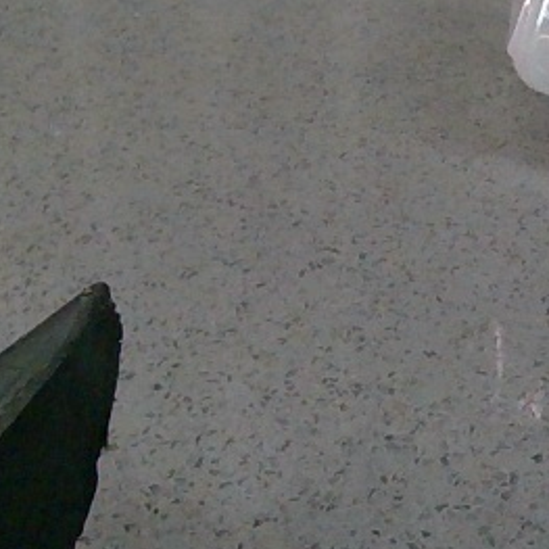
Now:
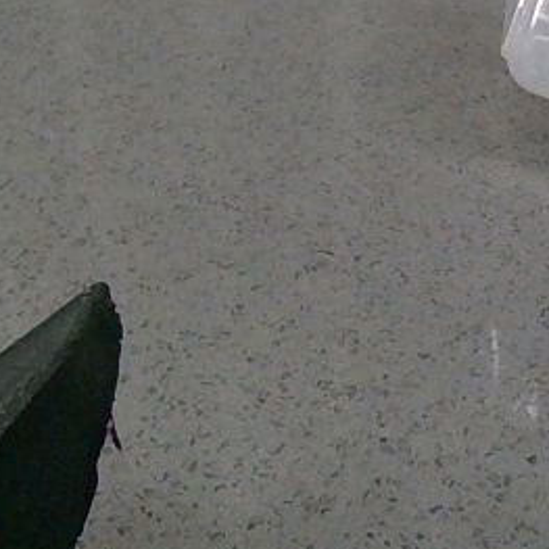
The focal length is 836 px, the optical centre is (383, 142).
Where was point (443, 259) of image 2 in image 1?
[448, 257]
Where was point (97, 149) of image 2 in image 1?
[101, 146]
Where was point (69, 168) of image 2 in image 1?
[74, 164]
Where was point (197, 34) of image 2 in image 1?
[201, 31]
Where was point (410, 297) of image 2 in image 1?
[415, 295]
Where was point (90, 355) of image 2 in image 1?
on the gripper
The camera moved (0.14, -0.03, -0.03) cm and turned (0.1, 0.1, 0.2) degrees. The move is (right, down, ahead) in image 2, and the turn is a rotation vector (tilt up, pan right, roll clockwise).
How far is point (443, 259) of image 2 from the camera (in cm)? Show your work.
Same point in image 1: (448, 257)
Lens distortion: small
Without the rotation = (448, 257) rotated by (-0.1, -0.1, -0.2) degrees = (447, 258)
Disparity in x = 447 - 443 = 4 px, too small to triangulate
Depth by eye ≈ 28.7 cm
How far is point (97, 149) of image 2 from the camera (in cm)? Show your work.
Same point in image 1: (101, 146)
Lens distortion: small
Without the rotation = (101, 146) rotated by (-0.1, -0.1, -0.2) degrees = (99, 148)
Disparity in x = 99 - 97 = 2 px, too small to triangulate
Depth by eye ≈ 33.6 cm
